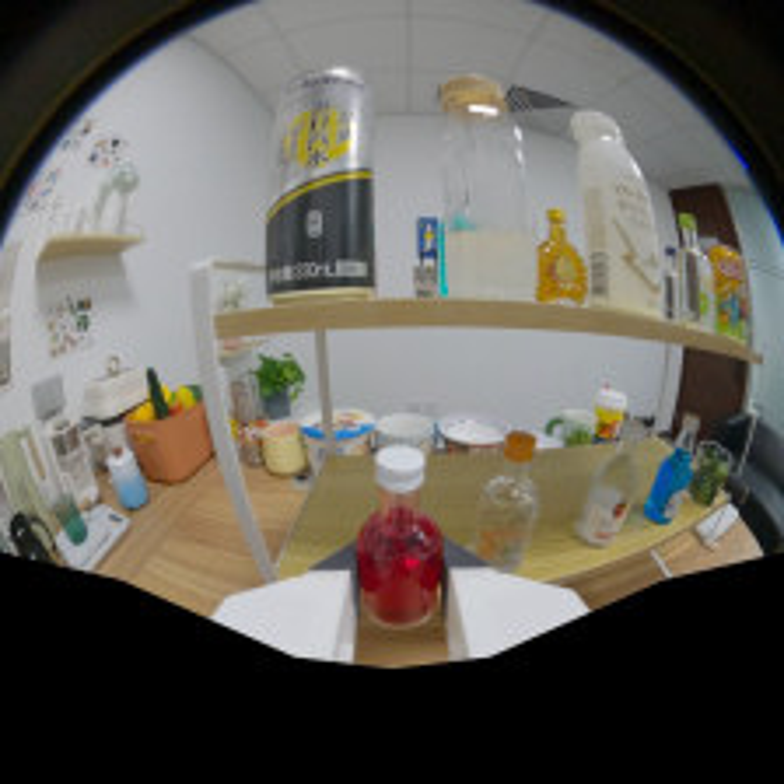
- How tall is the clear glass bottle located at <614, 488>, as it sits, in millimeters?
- In this pose, the height of the clear glass bottle located at <614, 488> is 95 millimetres.
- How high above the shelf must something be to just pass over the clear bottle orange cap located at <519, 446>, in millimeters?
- Measured up from the shelf, the highest point of the clear bottle orange cap located at <519, 446> is at 97 millimetres.
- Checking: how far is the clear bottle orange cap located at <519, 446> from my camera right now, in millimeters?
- The camera sees the clear bottle orange cap located at <519, 446> at a depth of 153 millimetres.
